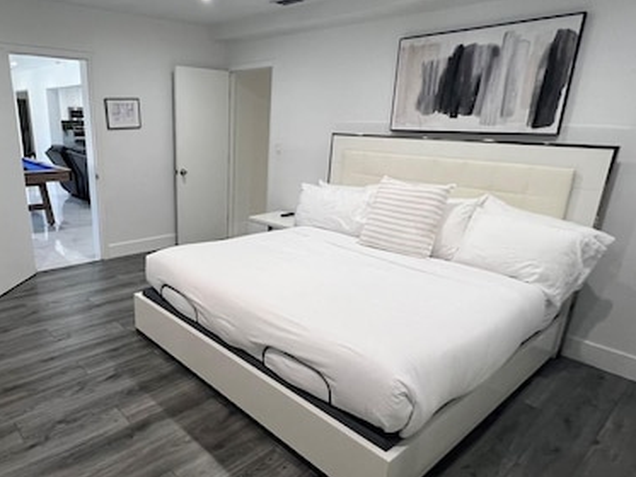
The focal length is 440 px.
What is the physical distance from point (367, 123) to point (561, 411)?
8.15 ft

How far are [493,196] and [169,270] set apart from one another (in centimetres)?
216

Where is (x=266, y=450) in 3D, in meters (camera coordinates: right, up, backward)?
(-0.25, -0.98, -1.95)

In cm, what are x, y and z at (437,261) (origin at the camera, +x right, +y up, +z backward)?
(68, -15, -288)

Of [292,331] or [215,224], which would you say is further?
[215,224]

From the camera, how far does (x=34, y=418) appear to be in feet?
6.27

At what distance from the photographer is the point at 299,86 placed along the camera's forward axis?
4.40m

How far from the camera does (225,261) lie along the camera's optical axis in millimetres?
2530

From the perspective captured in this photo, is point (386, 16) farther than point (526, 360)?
Yes

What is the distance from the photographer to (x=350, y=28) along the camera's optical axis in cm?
394

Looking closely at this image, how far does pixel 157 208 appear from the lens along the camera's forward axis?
15.7ft

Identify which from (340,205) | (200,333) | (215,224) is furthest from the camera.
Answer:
(215,224)

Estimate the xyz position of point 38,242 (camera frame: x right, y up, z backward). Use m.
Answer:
(-3.40, -0.05, -4.72)

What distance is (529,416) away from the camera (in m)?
2.50

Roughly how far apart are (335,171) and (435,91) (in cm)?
103

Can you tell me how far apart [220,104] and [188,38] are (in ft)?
2.54

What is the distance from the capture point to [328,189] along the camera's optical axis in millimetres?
3630

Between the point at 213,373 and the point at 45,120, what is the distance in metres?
8.95

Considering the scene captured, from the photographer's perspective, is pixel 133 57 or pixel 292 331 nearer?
pixel 292 331

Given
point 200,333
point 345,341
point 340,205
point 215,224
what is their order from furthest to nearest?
point 215,224 > point 340,205 > point 200,333 > point 345,341

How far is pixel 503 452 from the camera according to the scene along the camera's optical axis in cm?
218

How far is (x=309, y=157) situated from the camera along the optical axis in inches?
174

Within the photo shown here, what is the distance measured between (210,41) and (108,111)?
59.1 inches
